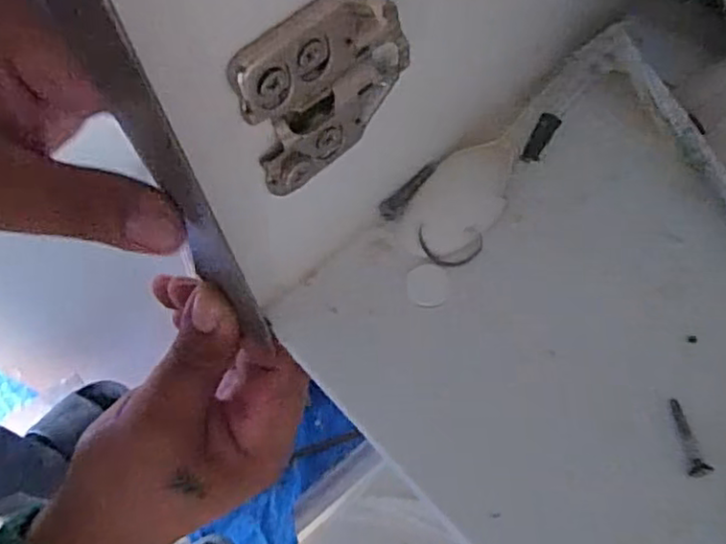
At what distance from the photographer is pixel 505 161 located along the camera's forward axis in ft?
0.820

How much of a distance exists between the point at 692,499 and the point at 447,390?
8.1 centimetres

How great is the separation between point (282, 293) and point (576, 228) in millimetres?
111

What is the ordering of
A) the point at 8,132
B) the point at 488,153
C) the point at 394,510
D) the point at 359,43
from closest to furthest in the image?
the point at 359,43, the point at 8,132, the point at 488,153, the point at 394,510

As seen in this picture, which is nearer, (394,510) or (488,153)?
(488,153)

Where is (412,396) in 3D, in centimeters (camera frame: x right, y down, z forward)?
(1.7, 4.2, 22.0)

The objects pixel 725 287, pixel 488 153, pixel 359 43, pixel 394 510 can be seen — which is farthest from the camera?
pixel 394 510

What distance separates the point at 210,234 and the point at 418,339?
86 mm

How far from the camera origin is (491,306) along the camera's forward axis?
230mm

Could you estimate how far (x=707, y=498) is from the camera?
7.56 inches

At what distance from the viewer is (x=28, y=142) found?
201 millimetres

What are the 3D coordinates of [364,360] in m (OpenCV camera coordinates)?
(0.001, 0.031, 0.226)

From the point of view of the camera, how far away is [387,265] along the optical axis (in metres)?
0.238

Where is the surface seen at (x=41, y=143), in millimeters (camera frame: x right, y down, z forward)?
(-97, -39, 201)

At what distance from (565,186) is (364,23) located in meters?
0.120

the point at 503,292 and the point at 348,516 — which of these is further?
the point at 348,516

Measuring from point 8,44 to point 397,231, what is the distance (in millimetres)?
136

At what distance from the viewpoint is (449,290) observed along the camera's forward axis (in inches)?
9.15

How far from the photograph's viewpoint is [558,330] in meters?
0.224

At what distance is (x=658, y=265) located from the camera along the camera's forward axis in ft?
0.758

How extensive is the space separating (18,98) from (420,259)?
0.138 m

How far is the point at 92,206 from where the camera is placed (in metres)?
0.207

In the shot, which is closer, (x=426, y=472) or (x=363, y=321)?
(x=426, y=472)
